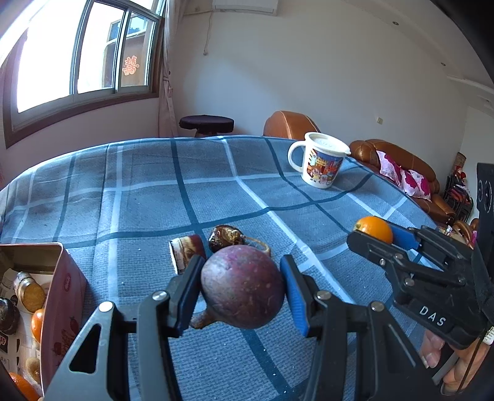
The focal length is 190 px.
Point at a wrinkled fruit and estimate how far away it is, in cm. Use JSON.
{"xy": [227, 238], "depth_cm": 19.2}
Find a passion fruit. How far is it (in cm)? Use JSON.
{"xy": [242, 285], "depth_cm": 8.4}
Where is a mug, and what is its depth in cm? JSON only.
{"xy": [320, 162], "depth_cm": 33.5}
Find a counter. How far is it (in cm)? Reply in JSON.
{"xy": [139, 197], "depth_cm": 25.1}
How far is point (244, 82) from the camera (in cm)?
192.0
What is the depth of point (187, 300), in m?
0.079
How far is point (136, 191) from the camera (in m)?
0.258
